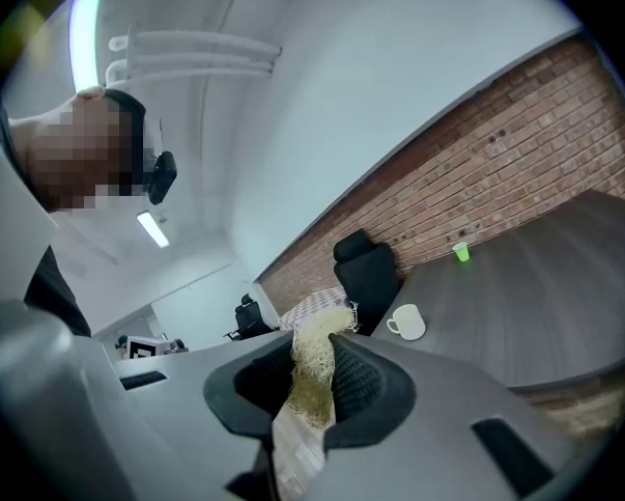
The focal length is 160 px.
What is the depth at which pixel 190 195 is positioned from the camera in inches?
95.08

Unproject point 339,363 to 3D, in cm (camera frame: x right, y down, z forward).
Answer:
(1.8, 7.4, 8.8)

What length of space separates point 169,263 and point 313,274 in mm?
3826

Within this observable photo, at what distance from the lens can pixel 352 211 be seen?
121.9 cm

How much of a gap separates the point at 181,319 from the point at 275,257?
3.103m

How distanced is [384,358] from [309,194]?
1.358m

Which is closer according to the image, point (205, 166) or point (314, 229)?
point (314, 229)

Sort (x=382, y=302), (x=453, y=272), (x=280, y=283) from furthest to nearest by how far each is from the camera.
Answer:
(x=280, y=283)
(x=382, y=302)
(x=453, y=272)

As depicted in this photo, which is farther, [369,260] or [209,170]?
[209,170]

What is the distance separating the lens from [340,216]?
52.40 inches

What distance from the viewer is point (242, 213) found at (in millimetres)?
2627

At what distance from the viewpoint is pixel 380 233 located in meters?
1.111

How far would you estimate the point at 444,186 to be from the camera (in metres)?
0.695

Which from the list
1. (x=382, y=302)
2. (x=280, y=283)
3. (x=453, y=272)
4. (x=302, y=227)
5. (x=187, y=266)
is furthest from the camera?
(x=187, y=266)

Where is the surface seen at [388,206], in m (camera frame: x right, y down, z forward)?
(0.519, -0.301, 0.995)

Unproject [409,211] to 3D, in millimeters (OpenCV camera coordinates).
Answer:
(625, -256, 898)

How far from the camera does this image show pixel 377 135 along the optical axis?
0.728 metres

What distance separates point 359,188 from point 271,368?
3.983 feet

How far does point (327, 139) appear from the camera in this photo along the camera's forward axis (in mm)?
962

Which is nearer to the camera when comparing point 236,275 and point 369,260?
point 369,260

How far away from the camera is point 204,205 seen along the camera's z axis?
115.06 inches

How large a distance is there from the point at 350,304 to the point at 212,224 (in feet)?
13.209

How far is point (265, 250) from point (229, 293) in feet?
7.108
